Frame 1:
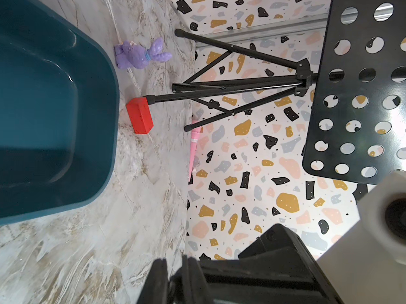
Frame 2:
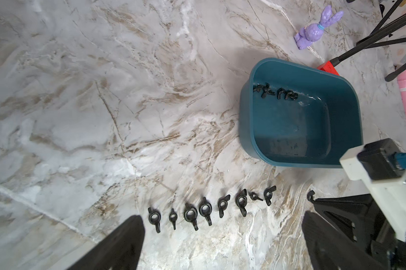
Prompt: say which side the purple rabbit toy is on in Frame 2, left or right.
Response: right

